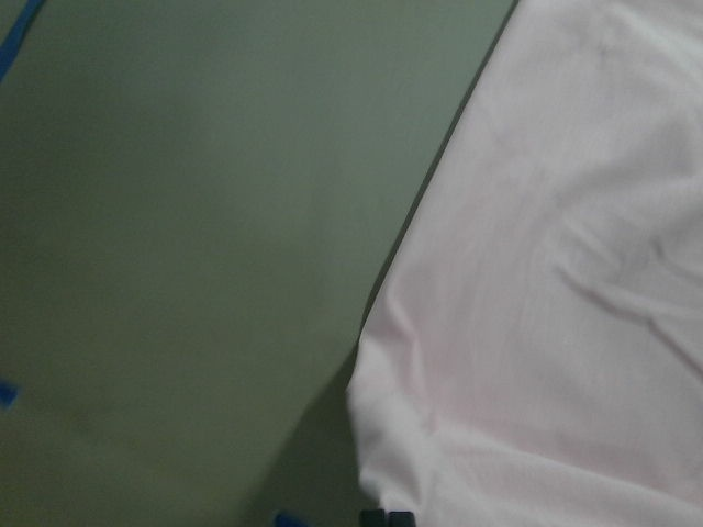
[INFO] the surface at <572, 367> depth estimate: 28.4 cm
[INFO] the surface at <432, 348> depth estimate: 27.9 cm
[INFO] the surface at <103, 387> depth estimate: 26.4 cm
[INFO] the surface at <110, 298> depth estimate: 27.0 cm
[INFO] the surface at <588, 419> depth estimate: 28.2 cm
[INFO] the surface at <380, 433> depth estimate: 21.0 cm
